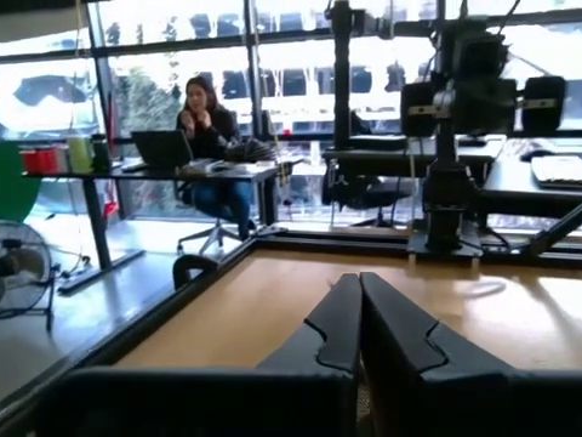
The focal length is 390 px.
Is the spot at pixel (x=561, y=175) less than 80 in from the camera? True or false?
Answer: True
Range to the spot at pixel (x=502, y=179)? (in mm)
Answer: 1010 mm
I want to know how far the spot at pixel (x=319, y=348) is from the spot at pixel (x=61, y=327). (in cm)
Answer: 286 cm
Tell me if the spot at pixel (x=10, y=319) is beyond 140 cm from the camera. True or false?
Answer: True
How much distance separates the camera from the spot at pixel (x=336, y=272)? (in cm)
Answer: 67 cm
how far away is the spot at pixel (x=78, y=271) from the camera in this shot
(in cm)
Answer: 325 cm
